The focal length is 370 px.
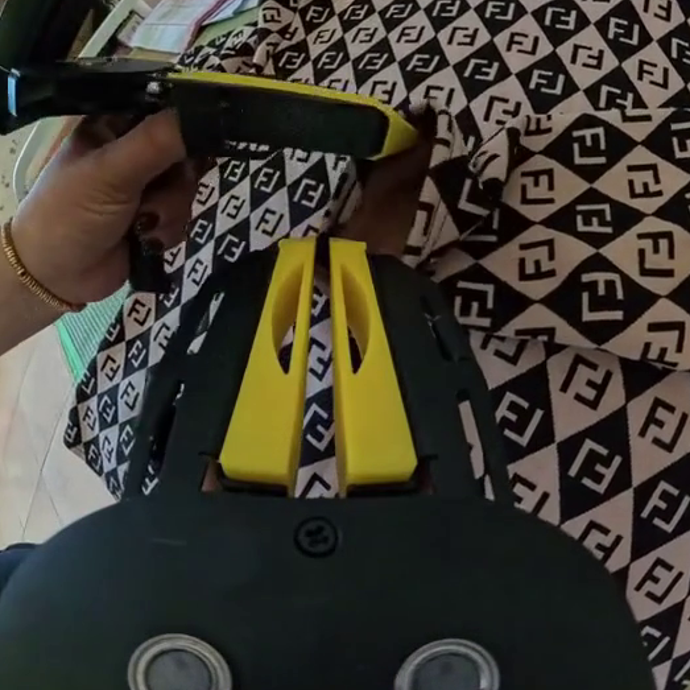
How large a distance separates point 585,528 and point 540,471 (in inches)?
1.47

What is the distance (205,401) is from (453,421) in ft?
0.16

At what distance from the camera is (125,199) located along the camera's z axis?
0.405 ft

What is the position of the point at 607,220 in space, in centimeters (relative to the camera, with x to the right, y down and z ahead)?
(13.0, -5.2, 14.9)

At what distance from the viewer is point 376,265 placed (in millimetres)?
104

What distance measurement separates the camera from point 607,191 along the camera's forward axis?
0.15 m

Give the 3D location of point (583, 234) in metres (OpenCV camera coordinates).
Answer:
(0.118, -0.047, 0.155)

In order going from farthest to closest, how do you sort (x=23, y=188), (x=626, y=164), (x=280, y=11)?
(x=23, y=188)
(x=280, y=11)
(x=626, y=164)

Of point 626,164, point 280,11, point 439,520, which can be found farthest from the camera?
point 280,11

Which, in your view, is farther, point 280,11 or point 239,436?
point 280,11

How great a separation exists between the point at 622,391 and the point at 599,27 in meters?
0.23

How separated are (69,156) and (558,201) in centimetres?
23.2

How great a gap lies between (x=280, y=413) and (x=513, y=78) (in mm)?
238

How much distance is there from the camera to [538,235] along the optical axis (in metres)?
0.17

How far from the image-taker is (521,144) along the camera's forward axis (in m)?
0.17

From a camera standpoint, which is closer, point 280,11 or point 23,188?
point 280,11

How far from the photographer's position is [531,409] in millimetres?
167

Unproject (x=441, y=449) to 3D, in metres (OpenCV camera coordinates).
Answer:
(0.018, 0.020, 0.070)

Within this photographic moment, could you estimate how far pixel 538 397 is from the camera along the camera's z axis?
6.54 inches

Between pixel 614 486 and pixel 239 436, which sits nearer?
pixel 239 436

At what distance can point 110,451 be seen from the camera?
286 millimetres

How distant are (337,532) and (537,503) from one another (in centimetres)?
14.7

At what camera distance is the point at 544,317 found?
16.5 cm
